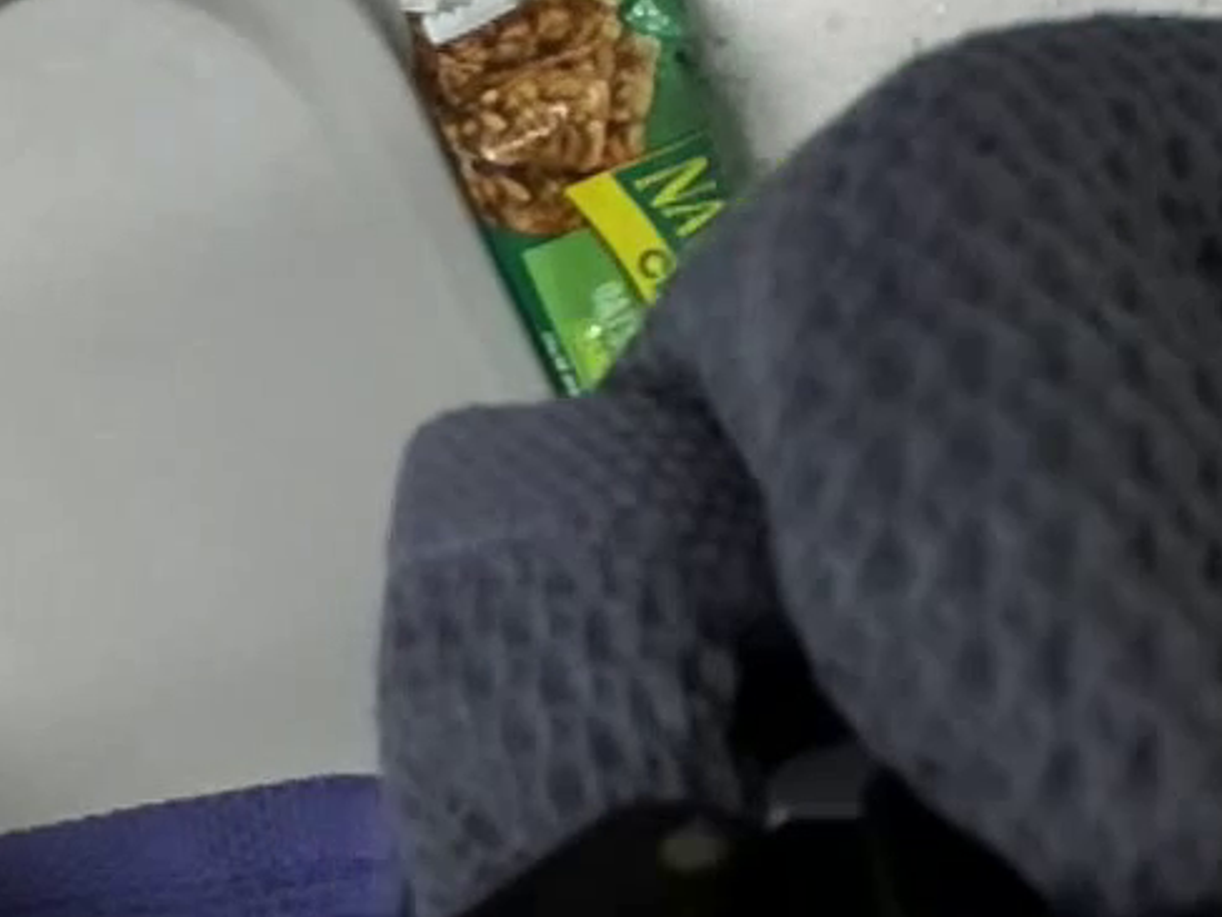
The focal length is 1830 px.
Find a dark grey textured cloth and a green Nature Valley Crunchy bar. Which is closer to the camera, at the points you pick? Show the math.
Dark grey textured cloth: pixel (1108, 409), depth: about 11.6 cm
Green Nature Valley Crunchy bar: pixel (562, 83), depth: about 29.0 cm
Depths: 11.6 < 29.0
Closer to the camera: dark grey textured cloth
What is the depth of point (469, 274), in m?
0.303
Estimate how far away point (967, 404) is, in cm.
11.7
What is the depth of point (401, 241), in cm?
30.9
